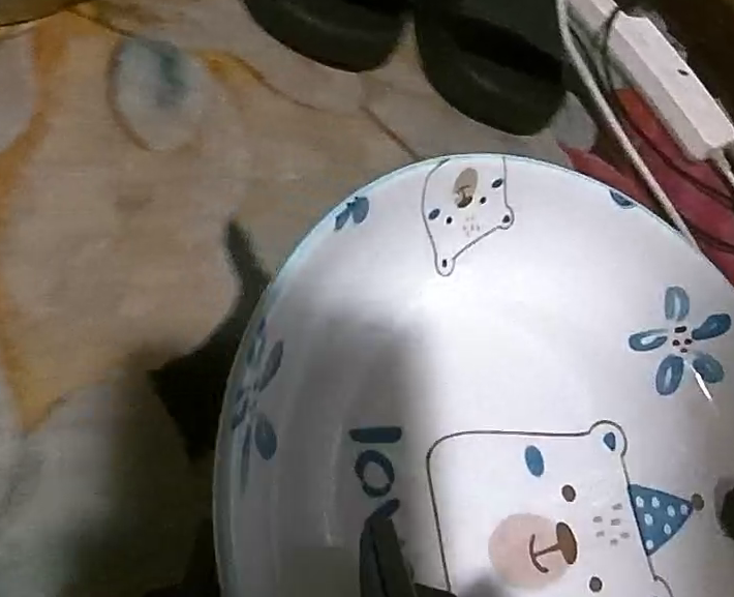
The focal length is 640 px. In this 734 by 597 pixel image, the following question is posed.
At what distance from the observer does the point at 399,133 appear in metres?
0.316

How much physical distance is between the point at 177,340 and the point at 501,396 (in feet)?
0.386

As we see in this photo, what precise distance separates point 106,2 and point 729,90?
59.1cm

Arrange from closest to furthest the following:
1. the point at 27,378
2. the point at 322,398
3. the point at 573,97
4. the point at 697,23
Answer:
the point at 322,398 < the point at 27,378 < the point at 573,97 < the point at 697,23

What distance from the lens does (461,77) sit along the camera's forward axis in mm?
330

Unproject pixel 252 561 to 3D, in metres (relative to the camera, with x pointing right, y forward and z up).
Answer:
(-0.019, 0.099, -0.044)

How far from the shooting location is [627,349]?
7.21 inches

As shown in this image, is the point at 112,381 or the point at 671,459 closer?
the point at 671,459

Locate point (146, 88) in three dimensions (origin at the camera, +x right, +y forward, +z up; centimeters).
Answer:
(-9.6, 26.4, 9.7)

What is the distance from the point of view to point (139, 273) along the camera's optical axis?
224 millimetres

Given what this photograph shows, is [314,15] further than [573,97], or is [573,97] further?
[573,97]

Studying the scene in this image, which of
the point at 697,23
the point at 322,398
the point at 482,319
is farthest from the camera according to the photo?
the point at 697,23

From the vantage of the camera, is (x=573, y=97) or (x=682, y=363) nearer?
(x=682, y=363)

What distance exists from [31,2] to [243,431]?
0.253 meters

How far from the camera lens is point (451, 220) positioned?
16.3 cm

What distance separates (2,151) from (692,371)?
26.4cm

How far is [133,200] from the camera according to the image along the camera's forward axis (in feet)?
0.778

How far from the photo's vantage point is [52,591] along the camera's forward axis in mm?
164

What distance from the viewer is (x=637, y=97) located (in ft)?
1.512

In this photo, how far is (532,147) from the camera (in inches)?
14.14

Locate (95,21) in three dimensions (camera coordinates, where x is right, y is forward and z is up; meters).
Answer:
(-0.127, 0.271, 0.139)

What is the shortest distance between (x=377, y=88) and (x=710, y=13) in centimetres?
47.7

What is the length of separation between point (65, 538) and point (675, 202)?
16.60 inches
